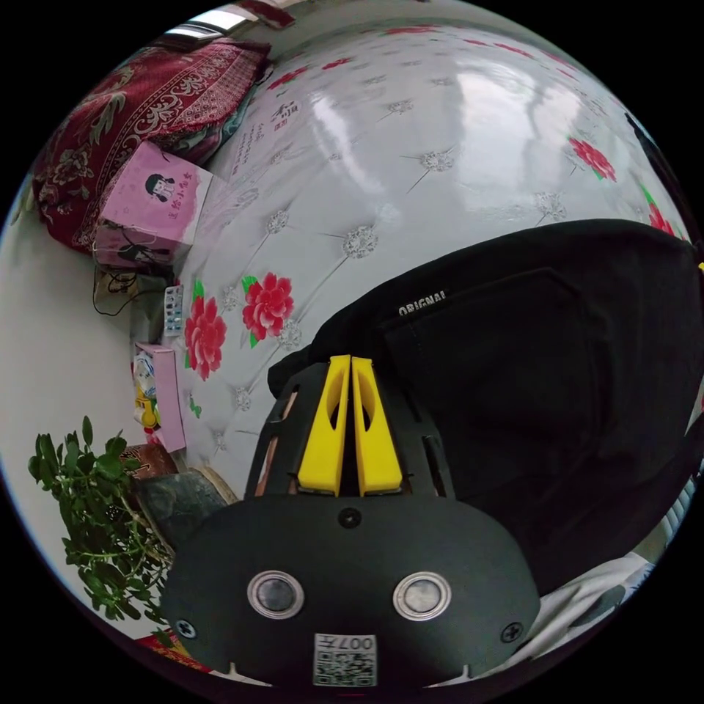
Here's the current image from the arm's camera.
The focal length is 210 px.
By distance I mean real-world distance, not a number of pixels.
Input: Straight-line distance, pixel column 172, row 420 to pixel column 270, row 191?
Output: Just about 417 mm.
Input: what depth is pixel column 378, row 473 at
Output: It's 63 mm away.
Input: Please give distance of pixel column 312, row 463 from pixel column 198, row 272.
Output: Approximately 338 mm.
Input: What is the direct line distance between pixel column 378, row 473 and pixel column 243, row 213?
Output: About 311 mm apart.
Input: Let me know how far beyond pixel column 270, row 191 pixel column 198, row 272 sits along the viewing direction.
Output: Pixel column 198, row 272 is 59 mm farther back.
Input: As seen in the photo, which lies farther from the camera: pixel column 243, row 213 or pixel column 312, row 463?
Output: Pixel column 243, row 213 is deeper.
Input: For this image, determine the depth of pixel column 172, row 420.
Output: About 291 mm.
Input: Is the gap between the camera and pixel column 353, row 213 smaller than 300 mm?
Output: yes
